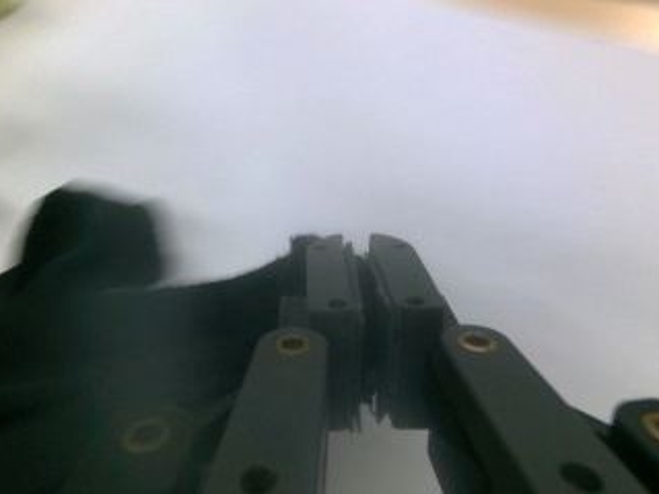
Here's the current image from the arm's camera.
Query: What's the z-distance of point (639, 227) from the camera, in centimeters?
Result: About 17.5 cm.
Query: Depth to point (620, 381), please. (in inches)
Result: Estimated at 5.5 in.
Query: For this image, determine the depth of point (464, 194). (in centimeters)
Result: Close to 19.0 cm.
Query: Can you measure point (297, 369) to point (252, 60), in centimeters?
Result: About 23.9 cm, straight-line.
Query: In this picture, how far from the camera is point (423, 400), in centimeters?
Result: 8.1 cm, roughly.
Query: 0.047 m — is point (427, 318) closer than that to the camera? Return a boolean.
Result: false
